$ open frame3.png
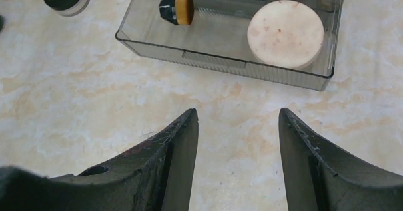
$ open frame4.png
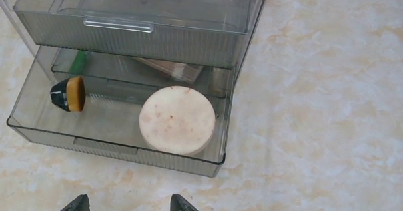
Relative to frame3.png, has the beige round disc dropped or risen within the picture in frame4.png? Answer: Dropped
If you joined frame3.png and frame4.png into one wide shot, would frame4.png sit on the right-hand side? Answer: Yes
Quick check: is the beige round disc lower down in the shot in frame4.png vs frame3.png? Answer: Yes
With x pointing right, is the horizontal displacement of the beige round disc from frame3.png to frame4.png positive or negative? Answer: Negative
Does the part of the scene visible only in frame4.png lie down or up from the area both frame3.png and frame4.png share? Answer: Up
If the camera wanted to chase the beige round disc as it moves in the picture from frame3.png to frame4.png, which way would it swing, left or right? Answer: Left
